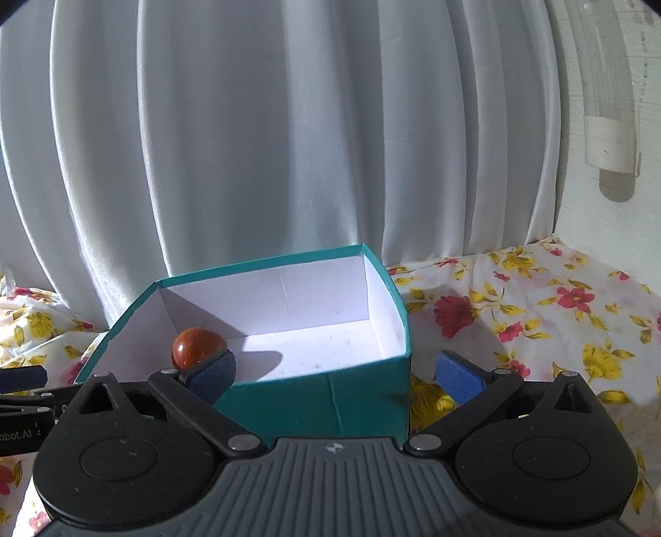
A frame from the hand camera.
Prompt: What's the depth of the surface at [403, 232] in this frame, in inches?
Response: 19.3

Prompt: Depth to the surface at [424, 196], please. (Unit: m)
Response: 0.459

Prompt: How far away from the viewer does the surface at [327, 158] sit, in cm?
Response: 41.1

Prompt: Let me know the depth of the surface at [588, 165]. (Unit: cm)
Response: 39.1

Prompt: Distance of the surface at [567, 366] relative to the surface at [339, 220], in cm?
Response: 37.1

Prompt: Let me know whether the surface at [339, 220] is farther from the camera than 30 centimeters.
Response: Yes

